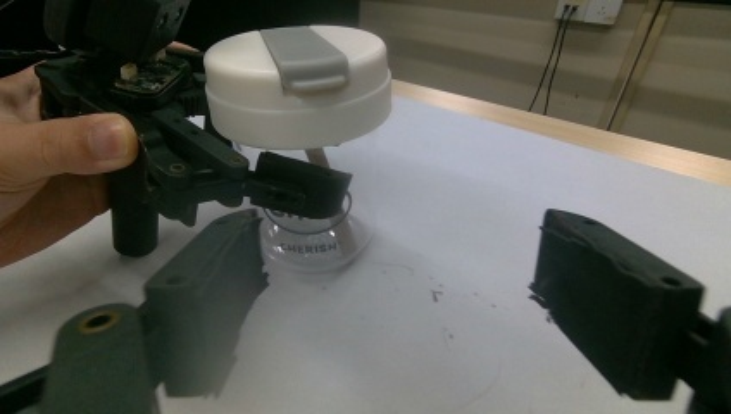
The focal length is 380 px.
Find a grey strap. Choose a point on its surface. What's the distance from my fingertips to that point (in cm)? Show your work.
Where the fingertips would meet: pixel (394, 235), depth ≈ 11.2 cm
Grey strap: pixel (306, 57), depth ≈ 13.6 cm
Ahead = object depth − fingertip depth = 13.6 − 11.2 = 2.4 cm
Right of the fingertips ≈ -3.0 cm
Down from the fingertips ≈ -6.3 cm
Distance = √(ahead² + right² + down²) = √(2.4² + (-3.0)² + (-6.3)²) = 7.4 cm
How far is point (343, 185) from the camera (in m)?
0.153
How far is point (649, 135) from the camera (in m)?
1.226
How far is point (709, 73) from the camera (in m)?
1.070
